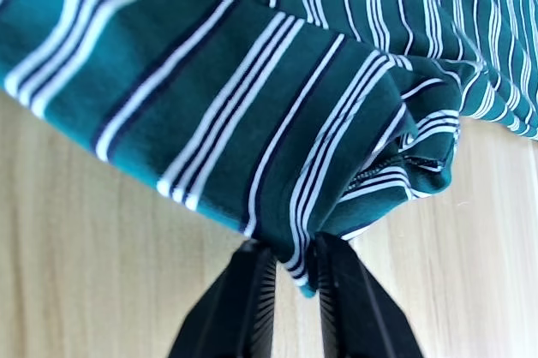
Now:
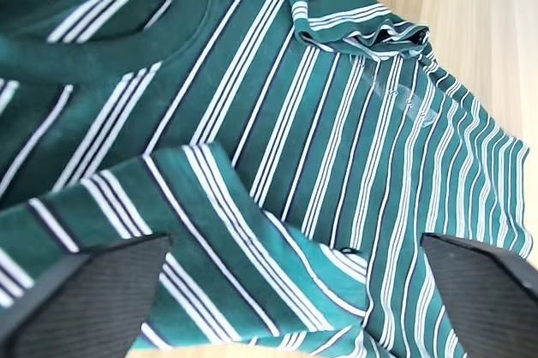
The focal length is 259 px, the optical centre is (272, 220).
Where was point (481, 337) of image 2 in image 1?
on the gripper
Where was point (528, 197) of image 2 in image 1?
out of view
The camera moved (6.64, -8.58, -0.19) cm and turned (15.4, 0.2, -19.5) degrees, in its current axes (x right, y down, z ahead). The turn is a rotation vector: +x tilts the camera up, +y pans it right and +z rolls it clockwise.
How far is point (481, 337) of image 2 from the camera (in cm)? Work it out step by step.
In image 1: it moves with the camera, so can't triangulate
Estimated depth ≈ 6.4 cm
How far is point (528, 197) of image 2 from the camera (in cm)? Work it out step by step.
In image 1: out of view, so can't triangulate
Estimated depth ≈ 34.8 cm
